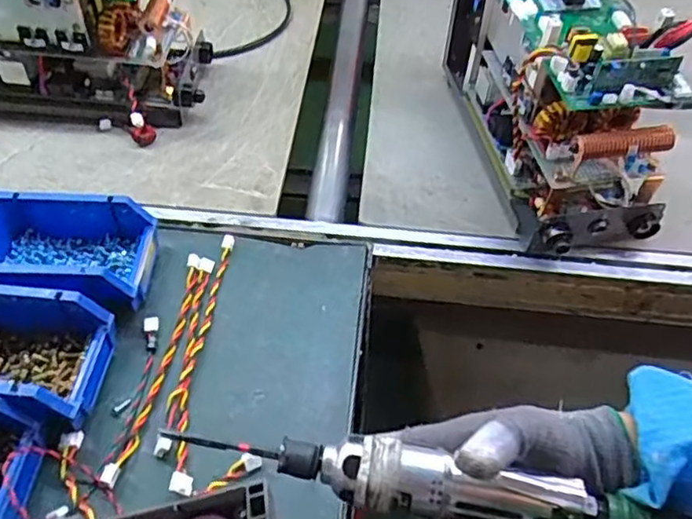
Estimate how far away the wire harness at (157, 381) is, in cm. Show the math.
Edge pixels: (199, 256), (104, 487)
Physical size ~ 23.4 cm
Size in the image = sqrt((199 - 104)**2 + (487 - 256)**2) = 250 px
Focal length ~ 630 px
Distance from the camera = focal length * physical size / size in the image = 630 * 23.4 / 250 = 59.0 cm
